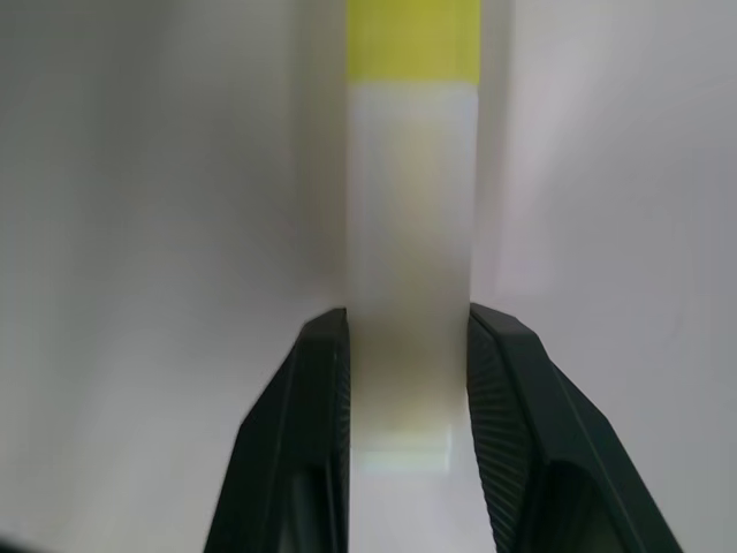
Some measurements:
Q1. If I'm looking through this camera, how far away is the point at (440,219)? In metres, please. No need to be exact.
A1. 0.08 metres.

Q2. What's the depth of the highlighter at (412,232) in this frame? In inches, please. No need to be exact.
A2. 3 inches.

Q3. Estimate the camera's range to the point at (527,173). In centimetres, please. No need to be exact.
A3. 11 centimetres.

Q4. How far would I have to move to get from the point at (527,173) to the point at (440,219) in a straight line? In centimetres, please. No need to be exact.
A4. 4 centimetres.

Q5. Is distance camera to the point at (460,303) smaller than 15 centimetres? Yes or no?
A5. Yes.

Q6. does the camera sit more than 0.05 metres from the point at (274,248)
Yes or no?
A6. Yes.

